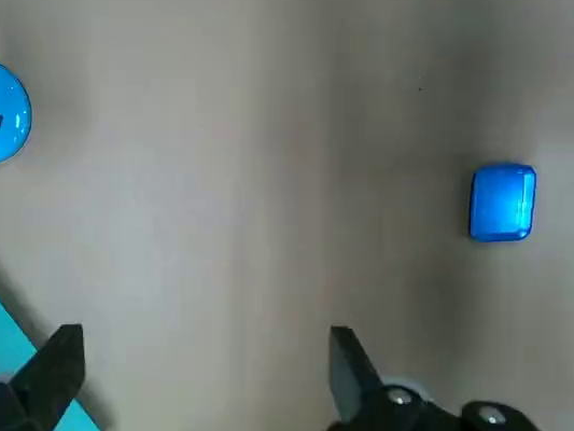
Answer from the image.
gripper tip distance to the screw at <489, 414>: 4 in.
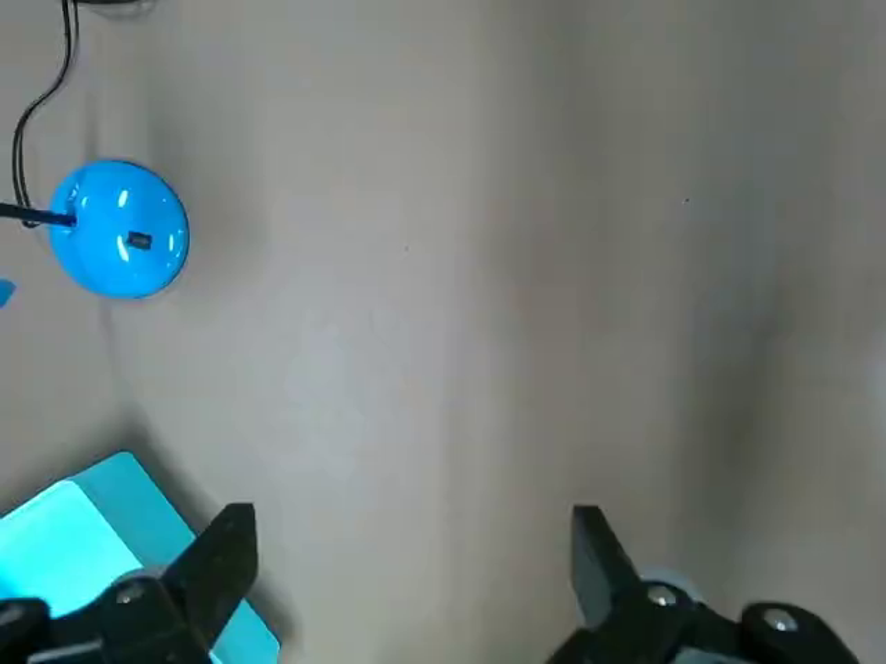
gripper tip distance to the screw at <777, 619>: 4 in.
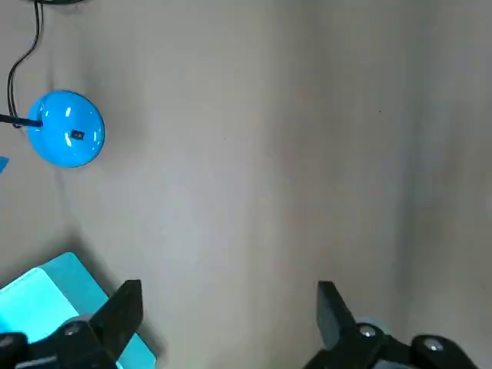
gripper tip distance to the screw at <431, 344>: 4 in.
